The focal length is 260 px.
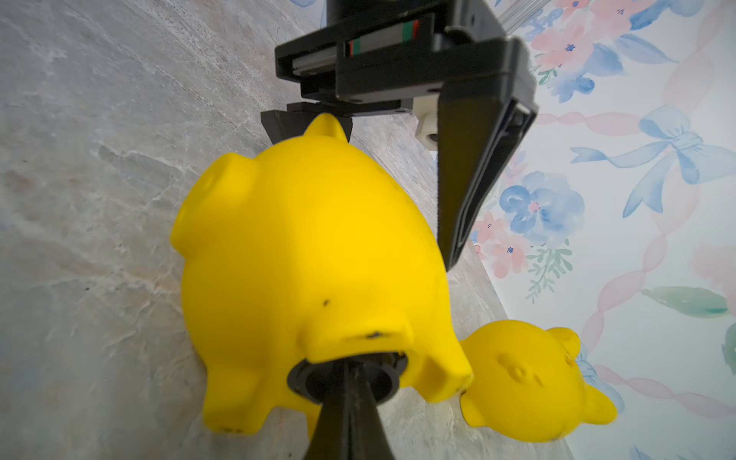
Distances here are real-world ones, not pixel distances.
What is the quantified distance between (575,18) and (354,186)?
31.81 inches

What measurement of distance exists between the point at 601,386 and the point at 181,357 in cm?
68.8

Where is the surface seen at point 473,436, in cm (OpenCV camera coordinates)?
(12.2, 19.3, 25.7)

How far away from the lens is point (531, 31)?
616 mm

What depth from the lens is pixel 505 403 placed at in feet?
0.744

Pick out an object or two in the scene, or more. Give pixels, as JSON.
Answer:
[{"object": "black plug", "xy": [302, 378]}]

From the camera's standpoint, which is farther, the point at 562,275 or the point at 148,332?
the point at 562,275

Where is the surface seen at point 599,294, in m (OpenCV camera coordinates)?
(0.478, 0.117, 0.495)

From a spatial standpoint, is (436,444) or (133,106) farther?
(436,444)

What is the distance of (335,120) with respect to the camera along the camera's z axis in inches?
6.17

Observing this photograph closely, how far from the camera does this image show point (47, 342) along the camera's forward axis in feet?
0.280

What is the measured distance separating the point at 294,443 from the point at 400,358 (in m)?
0.091

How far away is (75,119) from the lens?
0.388 feet

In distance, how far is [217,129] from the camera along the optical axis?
0.584 feet

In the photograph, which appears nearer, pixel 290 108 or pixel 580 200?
pixel 290 108

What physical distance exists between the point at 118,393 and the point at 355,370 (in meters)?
0.086

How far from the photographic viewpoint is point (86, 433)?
0.083 metres

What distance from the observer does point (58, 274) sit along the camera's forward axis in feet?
0.308
